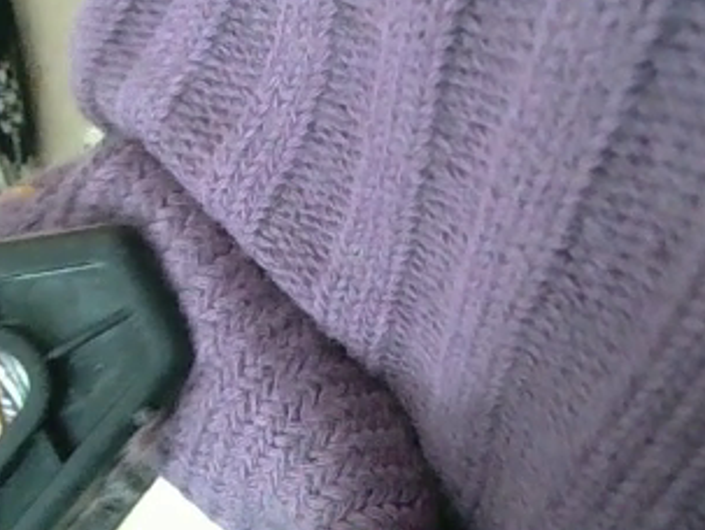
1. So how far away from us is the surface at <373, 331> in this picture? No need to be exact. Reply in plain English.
Depth: 8 centimetres.
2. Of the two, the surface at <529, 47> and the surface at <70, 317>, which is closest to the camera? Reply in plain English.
The surface at <529, 47>.
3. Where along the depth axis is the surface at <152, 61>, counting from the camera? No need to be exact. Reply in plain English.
I'd estimate 10 centimetres.
